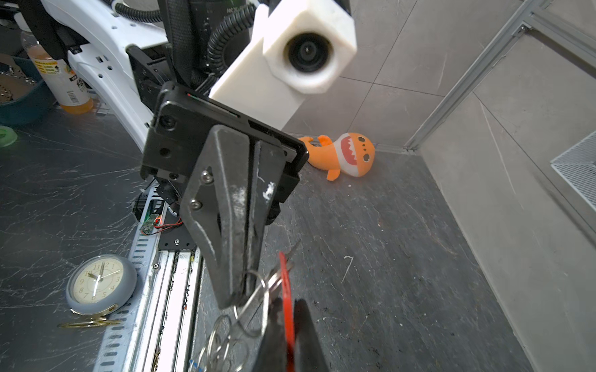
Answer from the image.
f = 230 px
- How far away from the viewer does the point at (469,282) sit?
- In this image, the depth of the point at (469,282) is roughly 59.2 cm.
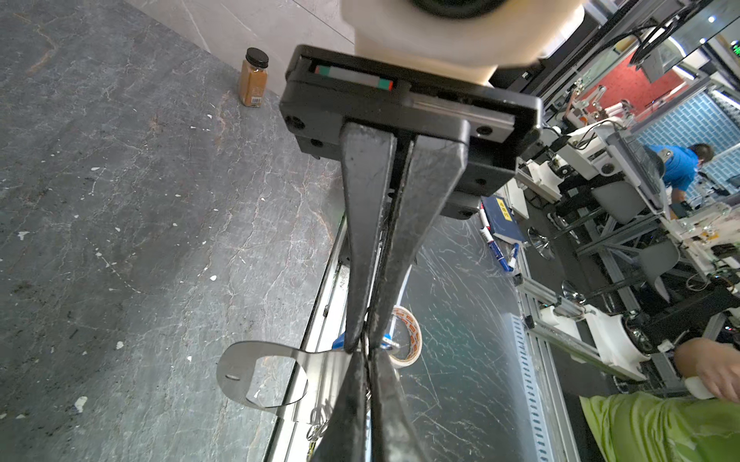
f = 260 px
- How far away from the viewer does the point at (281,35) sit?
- In this image, the depth of the point at (281,35) is roughly 62.7 cm.
